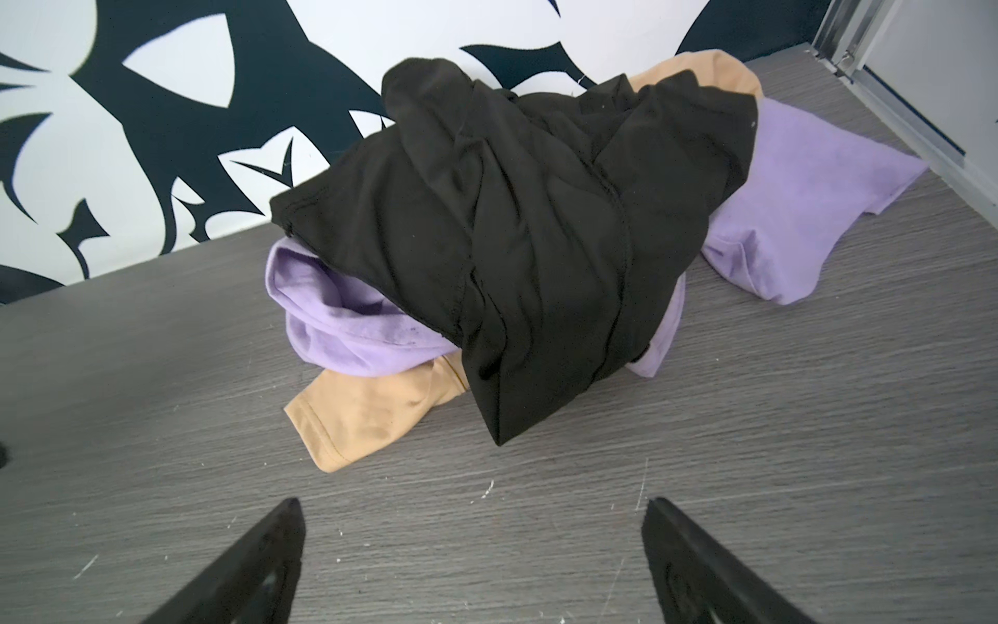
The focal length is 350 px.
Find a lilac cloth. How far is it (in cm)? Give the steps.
Pixel: (351, 332)
Endpoints: (264, 279), (411, 367)
Apparent size = √((411 − 264)² + (367 − 279)²) = 171 px
Real size ≈ 11.5 cm
Distance = focal length × real size ÷ apparent size = 350 × 11.5 ÷ 171 = 23.5 cm
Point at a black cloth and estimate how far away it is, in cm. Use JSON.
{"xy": [517, 215], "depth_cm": 21.5}
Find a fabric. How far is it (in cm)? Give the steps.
Pixel: (823, 176)
Endpoints: (771, 300), (846, 131)
Apparent size = √((846 − 771)² + (300 − 131)²) = 185 px
Real size ≈ 12.5 cm
Distance = focal length × real size ÷ apparent size = 350 × 12.5 ÷ 185 = 23.6 cm
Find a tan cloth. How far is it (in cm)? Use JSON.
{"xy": [351, 414], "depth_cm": 26.4}
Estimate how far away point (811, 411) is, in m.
0.20
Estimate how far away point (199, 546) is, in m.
0.26
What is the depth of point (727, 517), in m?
0.19
